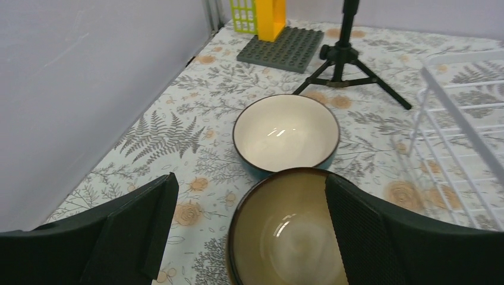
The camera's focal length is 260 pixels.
Compared with the fingertips, the bowl at column 286, row 130 sits off to the side by 4.4 cm to the right.
Looking through the camera, the dish rack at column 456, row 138 is about 31.9 cm away.
The left/right displacement of the dish rack relative to the tool tip is 25.8 cm to the right.
Looking through the camera, the bowl at column 286, row 130 is about 32.6 cm away.
